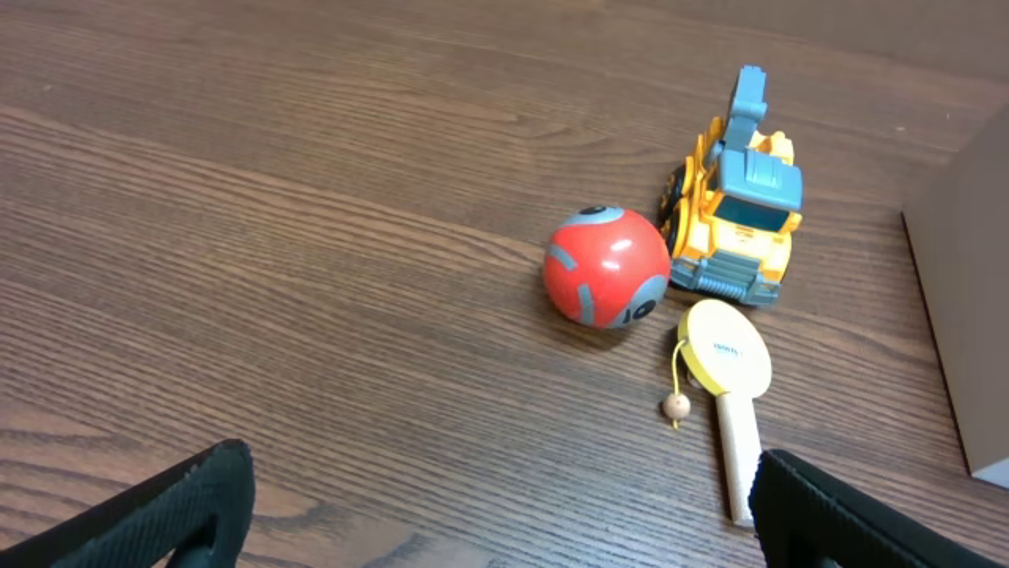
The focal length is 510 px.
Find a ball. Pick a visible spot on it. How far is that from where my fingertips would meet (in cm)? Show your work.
Where the fingertips would meet: at (502, 467), depth ≈ 9.5 cm
Ball: at (607, 264), depth ≈ 21.8 cm
Forward = object depth - fingertip depth = 21.8 - 9.5 = 12.3 cm
Right of the fingertips ≈ 4.3 cm
Down from the fingertips ≈ -4.3 cm
Total distance = √(forward² + right² + down²) = √(12.3² + 4.3² + (-4.3)²) = 13.7 cm
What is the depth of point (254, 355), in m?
0.230
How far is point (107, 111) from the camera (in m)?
0.329
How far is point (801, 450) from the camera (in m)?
0.229
